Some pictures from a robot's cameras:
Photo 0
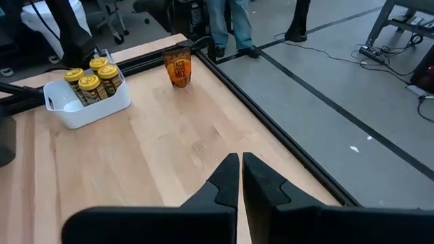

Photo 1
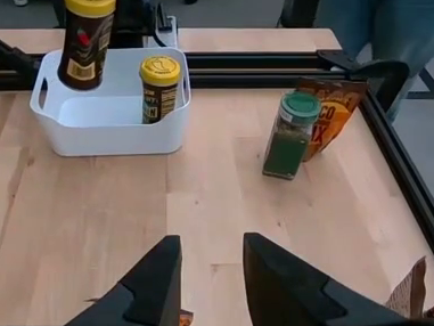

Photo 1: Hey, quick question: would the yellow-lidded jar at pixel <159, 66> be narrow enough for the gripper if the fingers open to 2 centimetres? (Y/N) N
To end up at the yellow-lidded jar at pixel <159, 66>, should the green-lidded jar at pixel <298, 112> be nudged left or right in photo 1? left
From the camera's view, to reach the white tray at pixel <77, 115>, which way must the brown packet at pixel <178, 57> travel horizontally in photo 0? left
